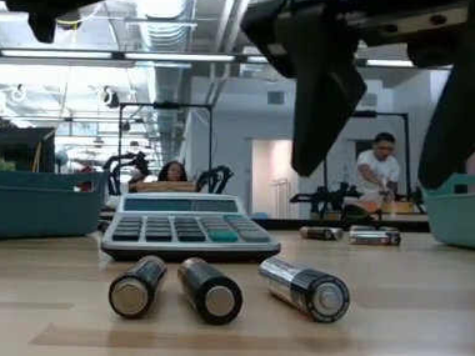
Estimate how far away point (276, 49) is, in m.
0.251
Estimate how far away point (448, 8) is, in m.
0.171
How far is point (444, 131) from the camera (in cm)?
14.0
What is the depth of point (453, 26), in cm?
18.5
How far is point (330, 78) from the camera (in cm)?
20.1
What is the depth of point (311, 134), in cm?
18.8
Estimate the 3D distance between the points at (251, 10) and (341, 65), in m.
0.061
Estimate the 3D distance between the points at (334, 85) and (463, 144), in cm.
7.1
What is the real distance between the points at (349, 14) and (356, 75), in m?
0.032
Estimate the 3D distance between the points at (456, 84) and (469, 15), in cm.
4.9
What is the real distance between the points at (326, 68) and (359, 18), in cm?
3.3
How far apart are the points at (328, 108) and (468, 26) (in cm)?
6.8
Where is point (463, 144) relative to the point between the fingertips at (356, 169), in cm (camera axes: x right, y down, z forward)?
2.7, -0.9, -2.3
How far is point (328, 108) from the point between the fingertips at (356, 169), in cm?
4.4
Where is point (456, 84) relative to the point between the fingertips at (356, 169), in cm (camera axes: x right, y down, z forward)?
2.5, -3.0, -2.4
